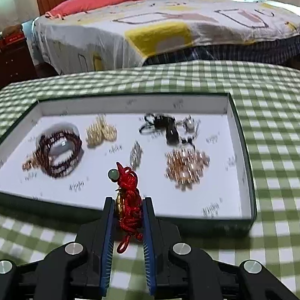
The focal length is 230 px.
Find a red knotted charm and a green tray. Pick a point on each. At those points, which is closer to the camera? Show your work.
Red knotted charm: at (128, 199), depth: about 11.2 cm
Green tray: at (247, 168), depth: about 19.7 cm
Compare the depths: 11.2 < 19.7
Answer: red knotted charm
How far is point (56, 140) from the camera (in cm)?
31.0
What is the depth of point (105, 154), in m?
0.293
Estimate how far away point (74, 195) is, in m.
0.247
